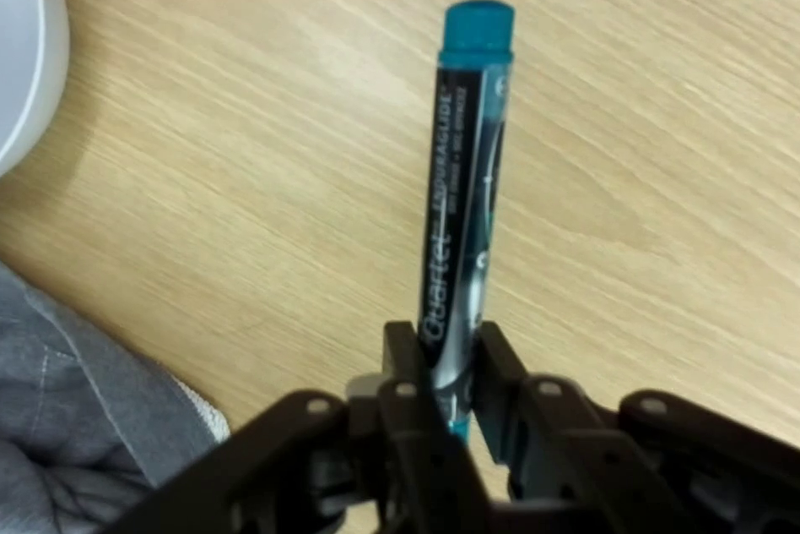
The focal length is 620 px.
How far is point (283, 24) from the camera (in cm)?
29.6
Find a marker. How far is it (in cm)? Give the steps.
Position in the image: (462, 183)
Opposite edges: (427, 213), (491, 220)
Size in the image = sqrt((491 - 427)**2 + (220 - 213)**2) = 64 px
True size ~ 1.4 cm
Depth = focal length * true size / size in the image = 620 * 1.4 / 64 = 13.6 cm
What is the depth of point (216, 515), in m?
0.091
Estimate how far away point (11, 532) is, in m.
0.288
